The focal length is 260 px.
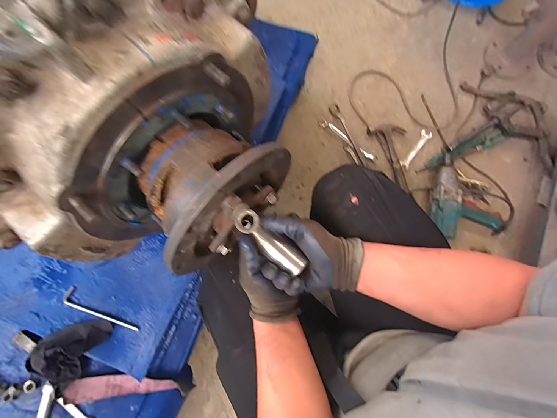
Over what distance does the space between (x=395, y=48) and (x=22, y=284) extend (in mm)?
1358

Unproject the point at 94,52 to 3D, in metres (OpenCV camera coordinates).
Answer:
(-0.190, -0.160, 0.271)

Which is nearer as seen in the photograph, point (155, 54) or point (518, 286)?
point (155, 54)

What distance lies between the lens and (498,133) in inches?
35.89

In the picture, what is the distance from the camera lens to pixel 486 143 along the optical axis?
0.92 m

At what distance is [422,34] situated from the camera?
3.289 feet

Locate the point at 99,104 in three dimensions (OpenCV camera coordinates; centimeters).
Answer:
(-18.1, -10.6, 26.7)

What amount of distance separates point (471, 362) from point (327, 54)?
1049 mm

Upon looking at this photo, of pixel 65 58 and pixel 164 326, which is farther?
pixel 164 326

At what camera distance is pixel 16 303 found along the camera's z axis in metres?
0.59

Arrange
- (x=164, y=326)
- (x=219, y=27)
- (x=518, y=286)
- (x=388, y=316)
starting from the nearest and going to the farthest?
1. (x=518, y=286)
2. (x=219, y=27)
3. (x=388, y=316)
4. (x=164, y=326)

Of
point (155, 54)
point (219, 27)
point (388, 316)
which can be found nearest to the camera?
point (155, 54)

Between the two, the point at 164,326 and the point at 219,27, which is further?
the point at 164,326

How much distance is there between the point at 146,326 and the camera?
0.59 m

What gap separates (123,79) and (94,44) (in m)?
0.05

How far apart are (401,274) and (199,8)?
442 mm

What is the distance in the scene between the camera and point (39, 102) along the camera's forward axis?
0.27 metres

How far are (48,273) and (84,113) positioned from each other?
1.803ft

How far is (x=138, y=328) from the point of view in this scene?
23.34 inches

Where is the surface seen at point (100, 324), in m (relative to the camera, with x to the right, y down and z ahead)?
(-0.397, 0.256, 0.586)

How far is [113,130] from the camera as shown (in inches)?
11.53

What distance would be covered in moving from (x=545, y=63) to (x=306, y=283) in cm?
128.6

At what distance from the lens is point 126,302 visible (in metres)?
0.61
